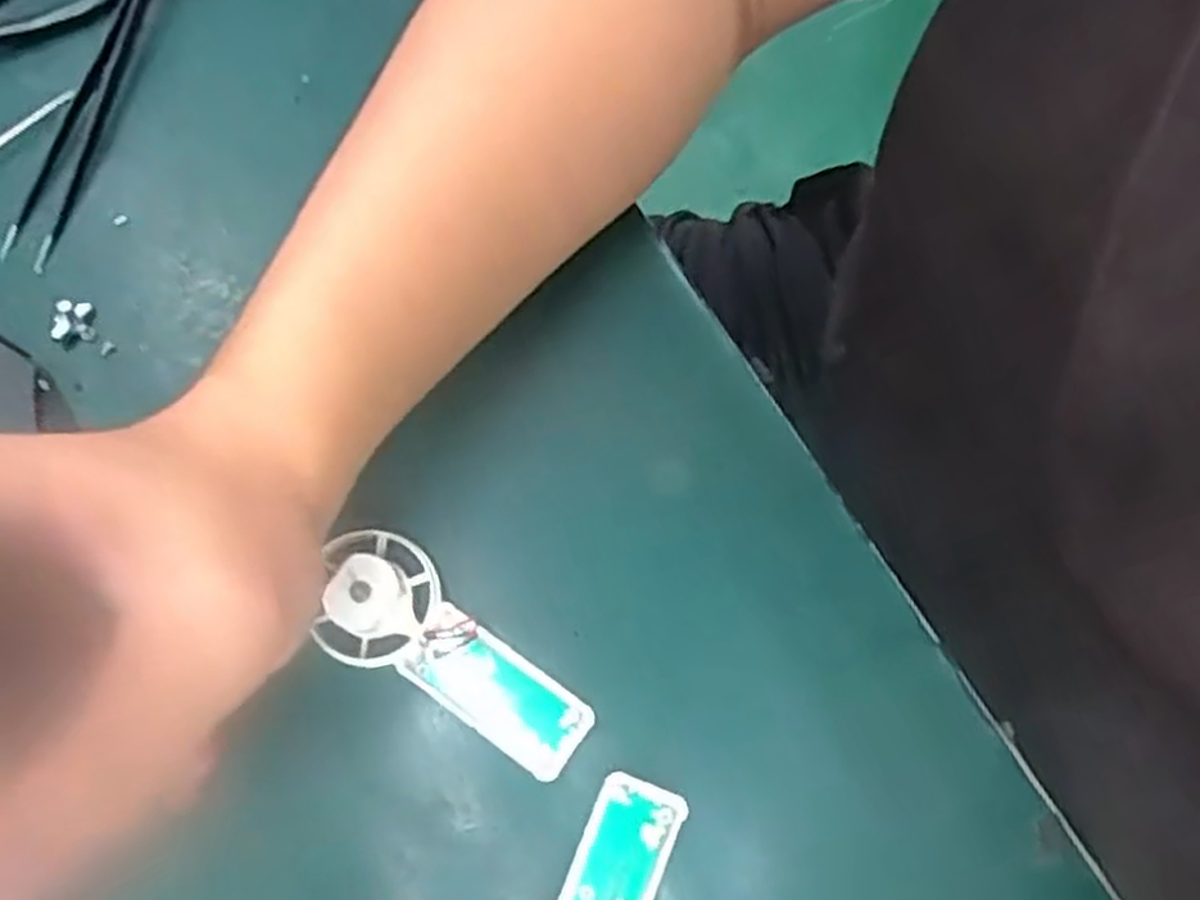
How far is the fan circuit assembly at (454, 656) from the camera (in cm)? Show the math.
Edges: (324, 562), (595, 724)
Physical size ≈ 9.1 cm
Size in the image = √((595 - 324)² + (724 - 562)²) = 316 px
Focal length ≈ 990 px
Distance = focal length × physical size / size in the image = 990 × 9.1 / 316 = 28.5 cm
